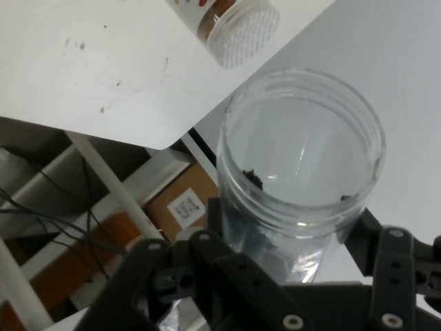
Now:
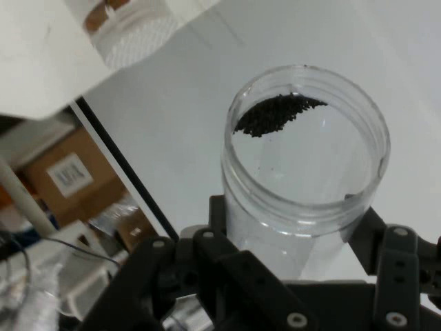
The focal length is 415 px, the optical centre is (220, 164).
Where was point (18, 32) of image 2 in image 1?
[141, 62]
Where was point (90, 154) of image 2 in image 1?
[204, 187]
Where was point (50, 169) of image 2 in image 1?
[170, 204]
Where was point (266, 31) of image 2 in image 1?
[367, 44]
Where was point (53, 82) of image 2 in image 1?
[170, 111]
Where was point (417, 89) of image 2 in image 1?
out of view
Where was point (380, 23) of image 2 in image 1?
out of view
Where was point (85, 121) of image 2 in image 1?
[197, 155]
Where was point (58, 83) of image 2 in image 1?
[175, 112]
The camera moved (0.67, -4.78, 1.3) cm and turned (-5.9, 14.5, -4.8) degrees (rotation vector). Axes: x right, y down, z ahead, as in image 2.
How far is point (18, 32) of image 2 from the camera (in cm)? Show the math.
Same point in image 1: (141, 62)
Lens distortion: small
With the camera's turn undone = (141, 62) rotated by (5.9, -14.5, 4.8) degrees = (31, -8)
Shift in y = -8 − 32 = -40 px
Pixels from centre = -8 − 164 = -172 px
Depth = (focal length × move down − pixels from centre × move ahead) ÷ shift = (415 × (-4.78) − (-172) × 1.3) ÷ (-40) = (-1983.7 − (-223.6)) ÷ (-40) = -1760.1 ÷ (-40) = 44.0 cm
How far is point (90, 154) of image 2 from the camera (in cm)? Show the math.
Same point in image 1: (204, 187)
Lens distortion: small
With the camera's turn undone = (204, 187) rotated by (5.9, -14.5, 4.8) degrees = (95, 138)
Shift in y = 138 − 154 = -16 px
Pixels from centre = 138 − 164 = -26 px
Depth = (focal length × move down − pixels from centre × move ahead) ÷ shift = (415 × (-4.78) − (-26) × 1.3) ÷ (-16) = (-1983.7 − (-33.8)) ÷ (-16) = -1949.9 ÷ (-16) = 121.9 cm
